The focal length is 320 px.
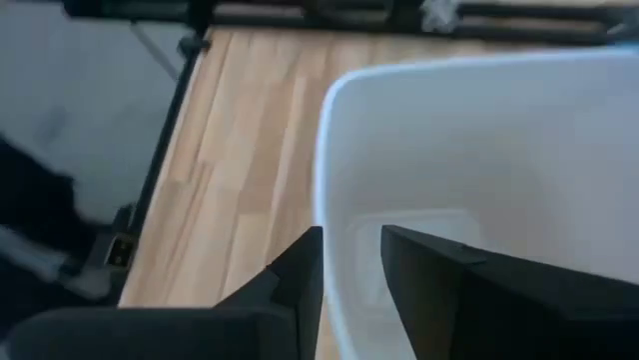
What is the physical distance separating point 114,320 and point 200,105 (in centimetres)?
55.6

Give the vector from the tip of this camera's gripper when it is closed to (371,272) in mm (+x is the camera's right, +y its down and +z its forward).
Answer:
(55, 94, 296)

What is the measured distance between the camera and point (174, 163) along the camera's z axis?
507mm

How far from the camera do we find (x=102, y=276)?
41.9cm

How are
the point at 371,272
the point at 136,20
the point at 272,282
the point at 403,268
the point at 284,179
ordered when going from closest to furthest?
the point at 272,282
the point at 403,268
the point at 371,272
the point at 284,179
the point at 136,20

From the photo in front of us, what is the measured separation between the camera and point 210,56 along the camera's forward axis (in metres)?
0.576

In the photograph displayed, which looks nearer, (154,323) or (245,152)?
(154,323)

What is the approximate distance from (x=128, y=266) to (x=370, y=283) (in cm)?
33.2

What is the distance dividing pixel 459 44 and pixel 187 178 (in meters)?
0.505

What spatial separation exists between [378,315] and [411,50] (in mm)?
430

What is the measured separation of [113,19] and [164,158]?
33.8 centimetres

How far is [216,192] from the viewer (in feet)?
1.594

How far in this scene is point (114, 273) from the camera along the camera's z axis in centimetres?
42.9

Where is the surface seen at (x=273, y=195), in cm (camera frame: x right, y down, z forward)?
(-7.0, 1.9, 47.9)

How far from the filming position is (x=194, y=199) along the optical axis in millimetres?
484

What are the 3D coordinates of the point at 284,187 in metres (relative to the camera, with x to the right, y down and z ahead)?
(-0.054, 0.007, 0.482)

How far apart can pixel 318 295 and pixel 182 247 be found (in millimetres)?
429

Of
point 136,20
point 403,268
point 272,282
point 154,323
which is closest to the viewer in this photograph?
point 154,323

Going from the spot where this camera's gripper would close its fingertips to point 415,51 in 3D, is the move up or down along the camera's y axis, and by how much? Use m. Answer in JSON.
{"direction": "up", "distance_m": 0.244}

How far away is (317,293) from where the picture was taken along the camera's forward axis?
8.1 cm

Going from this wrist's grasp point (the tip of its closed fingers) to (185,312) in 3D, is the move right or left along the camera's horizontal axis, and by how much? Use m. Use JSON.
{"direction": "left", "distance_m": 0.025}

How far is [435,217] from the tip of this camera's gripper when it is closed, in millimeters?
319

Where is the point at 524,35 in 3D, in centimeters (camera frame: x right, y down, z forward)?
(34.3, -24.7, 53.6)

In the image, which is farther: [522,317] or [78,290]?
[78,290]

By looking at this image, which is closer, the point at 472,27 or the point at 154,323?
the point at 154,323

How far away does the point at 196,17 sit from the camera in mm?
585

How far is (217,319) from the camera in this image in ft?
0.114
